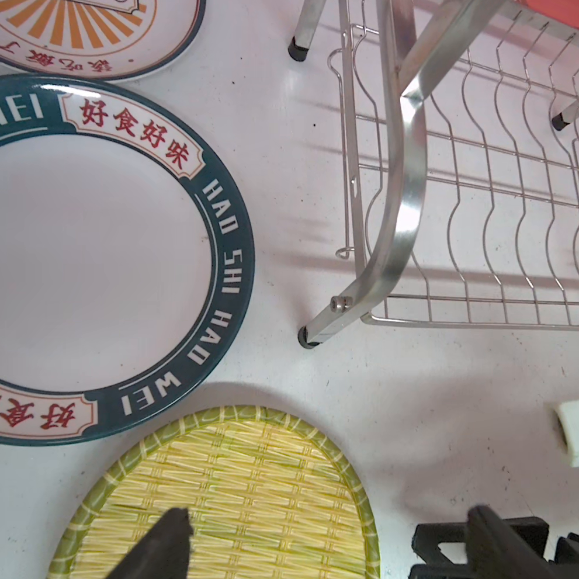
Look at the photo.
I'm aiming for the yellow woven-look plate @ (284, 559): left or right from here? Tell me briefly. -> Looks like left.
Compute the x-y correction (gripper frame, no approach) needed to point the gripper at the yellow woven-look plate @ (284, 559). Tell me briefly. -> Move 0.025 metres left and 0.146 metres down.
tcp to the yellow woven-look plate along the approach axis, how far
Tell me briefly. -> 0.088 metres or so.
